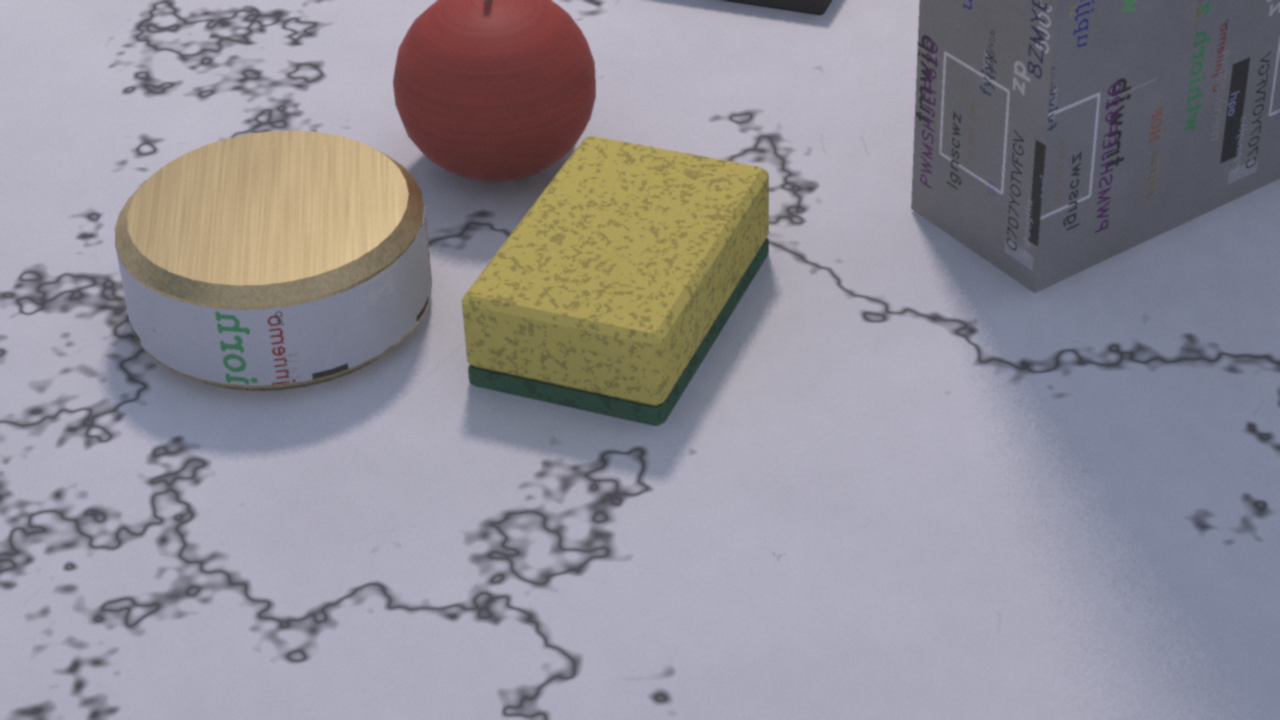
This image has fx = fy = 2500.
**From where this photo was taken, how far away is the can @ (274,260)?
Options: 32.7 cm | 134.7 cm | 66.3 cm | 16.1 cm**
66.3 cm

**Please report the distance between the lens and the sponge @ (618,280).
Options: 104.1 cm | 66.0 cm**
66.0 cm

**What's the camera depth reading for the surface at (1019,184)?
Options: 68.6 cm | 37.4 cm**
68.6 cm

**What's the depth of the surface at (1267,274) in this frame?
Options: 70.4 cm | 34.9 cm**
70.4 cm

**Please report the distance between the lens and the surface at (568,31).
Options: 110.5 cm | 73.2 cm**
73.2 cm

